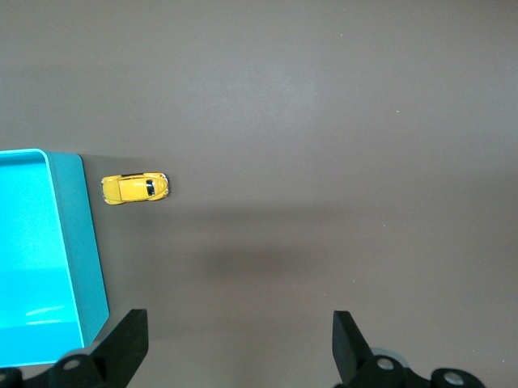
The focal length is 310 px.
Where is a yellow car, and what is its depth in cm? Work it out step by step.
Pixel: (146, 186)
Endpoints: (102, 191), (168, 184)
Size in pixels = √((168 - 102)² + (191 - 184)²) = 66 px
True size ≈ 10.7 cm
Distance = focal length × true size / size in pixels = 310 × 10.7 / 66 = 50.3 cm
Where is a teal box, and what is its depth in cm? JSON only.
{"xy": [54, 313], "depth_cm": 56.6}
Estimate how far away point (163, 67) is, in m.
0.497
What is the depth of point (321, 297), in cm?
57.0
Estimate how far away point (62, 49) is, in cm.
49.0
